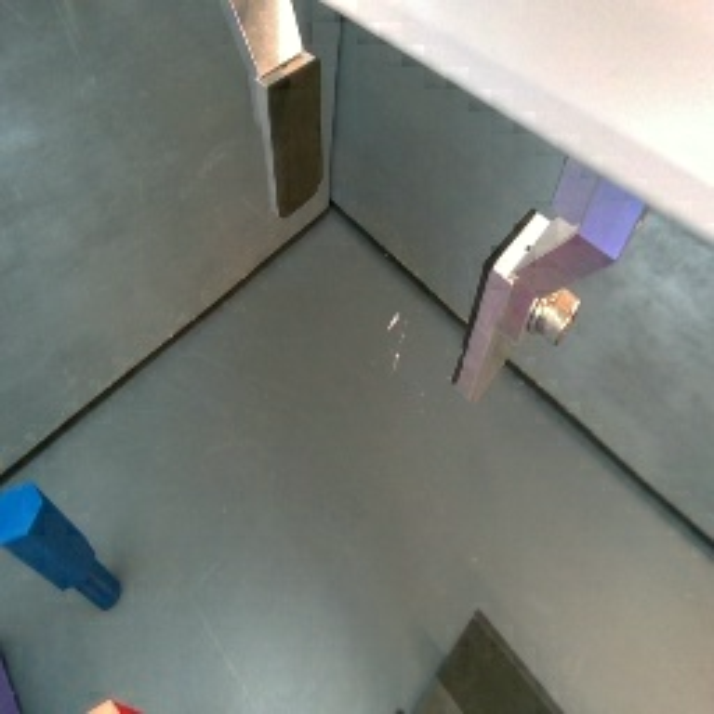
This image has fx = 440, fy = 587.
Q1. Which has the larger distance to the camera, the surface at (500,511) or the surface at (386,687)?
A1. surface at (500,511)

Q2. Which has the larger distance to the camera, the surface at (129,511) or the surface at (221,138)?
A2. surface at (221,138)

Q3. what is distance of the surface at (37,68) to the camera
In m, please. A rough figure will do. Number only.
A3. 0.31

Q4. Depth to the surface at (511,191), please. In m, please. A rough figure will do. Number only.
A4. 0.34

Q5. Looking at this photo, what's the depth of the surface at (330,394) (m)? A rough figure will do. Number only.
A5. 0.34

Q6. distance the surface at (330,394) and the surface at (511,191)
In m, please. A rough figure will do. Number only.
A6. 0.18

